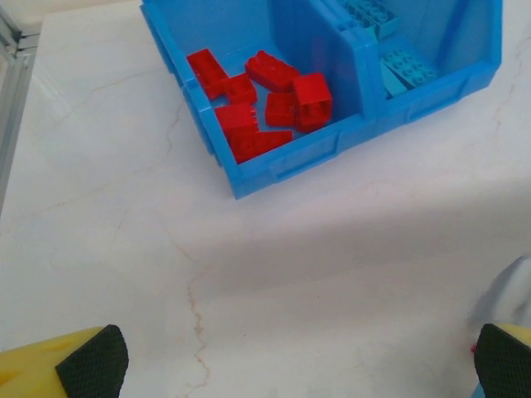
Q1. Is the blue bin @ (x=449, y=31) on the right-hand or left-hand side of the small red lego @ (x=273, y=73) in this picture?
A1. right

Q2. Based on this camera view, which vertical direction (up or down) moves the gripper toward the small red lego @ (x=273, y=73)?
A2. up

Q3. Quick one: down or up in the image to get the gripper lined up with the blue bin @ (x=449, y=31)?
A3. up

